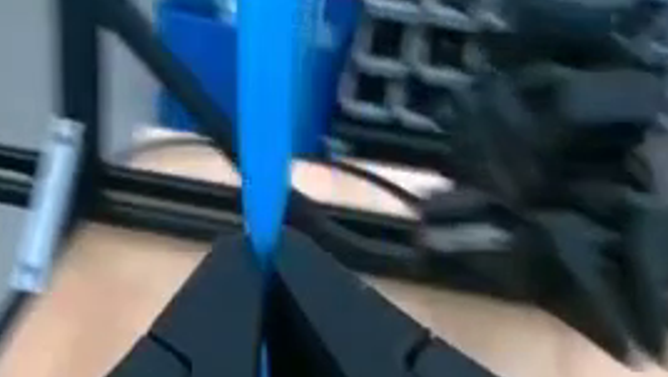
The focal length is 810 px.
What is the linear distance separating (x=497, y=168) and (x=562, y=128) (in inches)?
1.78

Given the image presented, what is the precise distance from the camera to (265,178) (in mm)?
99

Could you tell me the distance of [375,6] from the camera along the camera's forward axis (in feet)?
7.11

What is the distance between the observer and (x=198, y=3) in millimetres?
2374

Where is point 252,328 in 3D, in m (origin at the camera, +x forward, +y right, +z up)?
(0.078, -0.008, -0.013)

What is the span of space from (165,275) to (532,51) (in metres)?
0.36

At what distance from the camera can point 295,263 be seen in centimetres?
9.5

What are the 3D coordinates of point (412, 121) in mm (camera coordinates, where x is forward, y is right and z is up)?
(2129, 190, 175)

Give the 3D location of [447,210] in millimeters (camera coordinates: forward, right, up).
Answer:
(465, 59, -11)

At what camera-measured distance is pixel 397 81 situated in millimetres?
2138

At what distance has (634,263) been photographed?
17.07 inches

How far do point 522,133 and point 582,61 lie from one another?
2.06 inches

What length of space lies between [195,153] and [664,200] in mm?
491

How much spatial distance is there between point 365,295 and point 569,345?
640 mm

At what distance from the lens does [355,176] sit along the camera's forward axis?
84.0 centimetres

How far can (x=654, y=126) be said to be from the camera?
1.489ft

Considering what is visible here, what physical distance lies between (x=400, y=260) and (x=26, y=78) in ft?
7.31

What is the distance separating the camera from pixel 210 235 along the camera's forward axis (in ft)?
2.40
